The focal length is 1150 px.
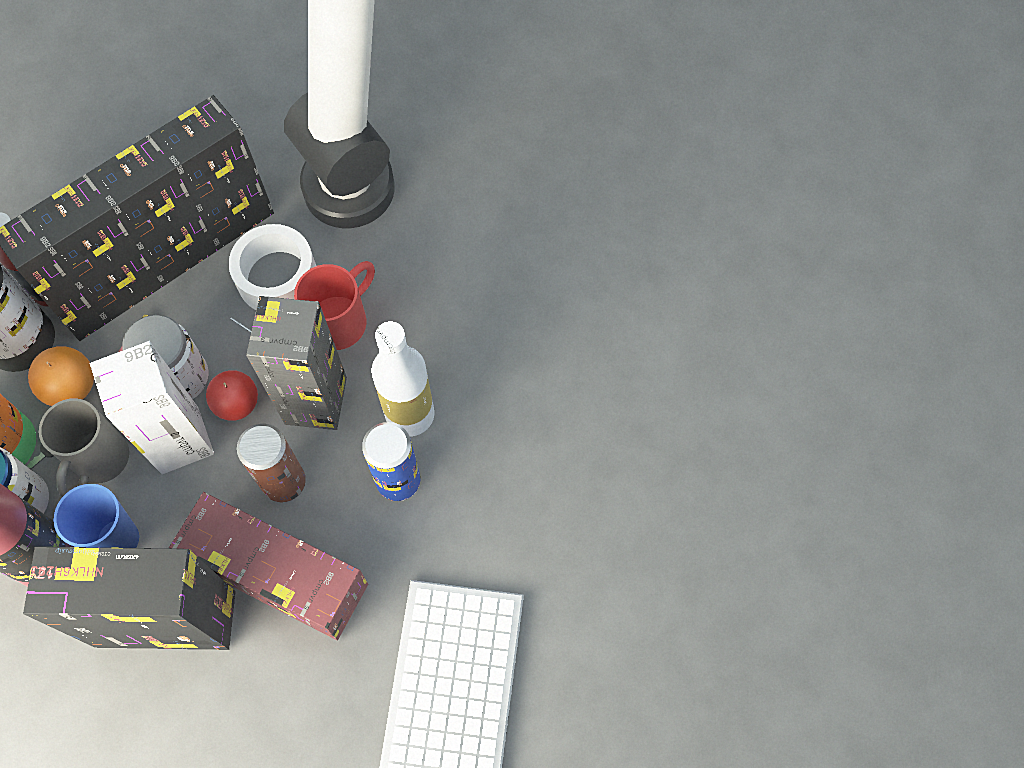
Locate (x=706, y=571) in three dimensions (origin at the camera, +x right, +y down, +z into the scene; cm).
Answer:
(22.4, 21.6, 132.1)

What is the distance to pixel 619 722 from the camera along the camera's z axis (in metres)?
1.259

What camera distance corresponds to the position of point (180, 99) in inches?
61.82

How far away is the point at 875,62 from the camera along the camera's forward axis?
1.585m

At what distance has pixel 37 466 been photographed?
1374 millimetres

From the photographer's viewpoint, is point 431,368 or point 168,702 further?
point 431,368

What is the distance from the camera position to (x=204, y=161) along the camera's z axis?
1326 mm

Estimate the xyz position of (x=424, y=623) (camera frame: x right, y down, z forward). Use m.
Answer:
(-0.098, 0.268, 1.284)

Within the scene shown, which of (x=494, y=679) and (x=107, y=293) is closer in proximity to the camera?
(x=494, y=679)

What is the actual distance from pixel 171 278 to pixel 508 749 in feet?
2.349

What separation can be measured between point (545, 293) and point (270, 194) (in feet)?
1.278

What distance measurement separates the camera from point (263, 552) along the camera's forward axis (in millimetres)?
1256

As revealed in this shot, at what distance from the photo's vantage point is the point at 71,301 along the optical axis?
1.361m

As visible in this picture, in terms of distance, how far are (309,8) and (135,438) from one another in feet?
1.635

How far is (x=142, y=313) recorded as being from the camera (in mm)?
1449

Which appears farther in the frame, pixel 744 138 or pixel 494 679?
pixel 744 138

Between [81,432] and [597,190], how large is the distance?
2.345ft
